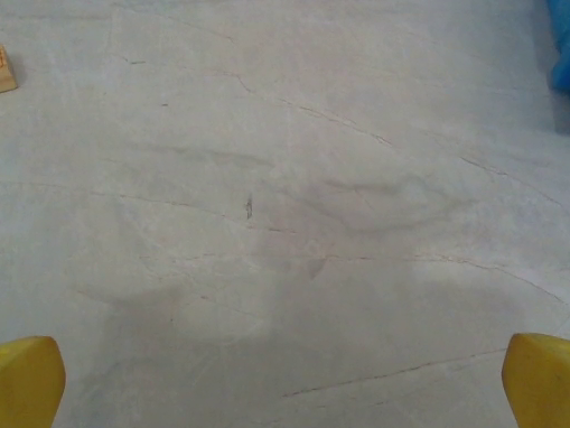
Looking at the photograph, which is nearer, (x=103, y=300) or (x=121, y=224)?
(x=103, y=300)

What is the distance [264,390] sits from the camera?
6.00 inches

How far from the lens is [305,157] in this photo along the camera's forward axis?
22.2 centimetres

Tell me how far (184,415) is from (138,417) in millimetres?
15

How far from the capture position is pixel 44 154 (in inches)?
8.53

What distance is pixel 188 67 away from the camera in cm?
26.7

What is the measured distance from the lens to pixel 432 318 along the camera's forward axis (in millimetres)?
172

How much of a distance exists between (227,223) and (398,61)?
166 mm

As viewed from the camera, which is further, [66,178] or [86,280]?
[66,178]

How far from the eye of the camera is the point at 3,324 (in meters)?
0.16

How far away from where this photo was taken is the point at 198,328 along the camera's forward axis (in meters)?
0.17

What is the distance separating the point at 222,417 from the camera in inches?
5.77

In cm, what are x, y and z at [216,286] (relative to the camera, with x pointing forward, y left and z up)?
(17.6, 2.7, -2.9)

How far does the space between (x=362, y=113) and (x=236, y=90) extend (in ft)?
0.24

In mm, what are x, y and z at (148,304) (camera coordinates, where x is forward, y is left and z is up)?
(170, 53, -35)

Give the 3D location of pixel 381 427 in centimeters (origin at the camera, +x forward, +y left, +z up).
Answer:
(14.7, -3.2, -7.0)

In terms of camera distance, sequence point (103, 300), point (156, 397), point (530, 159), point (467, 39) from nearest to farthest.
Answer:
point (156, 397), point (103, 300), point (530, 159), point (467, 39)

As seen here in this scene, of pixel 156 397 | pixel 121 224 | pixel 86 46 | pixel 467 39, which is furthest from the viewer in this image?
pixel 467 39

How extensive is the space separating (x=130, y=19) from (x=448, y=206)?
247 millimetres

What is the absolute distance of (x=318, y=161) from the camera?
221 mm

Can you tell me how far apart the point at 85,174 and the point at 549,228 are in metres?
0.22

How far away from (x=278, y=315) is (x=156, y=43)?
20.7 centimetres

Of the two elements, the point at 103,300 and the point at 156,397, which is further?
the point at 103,300
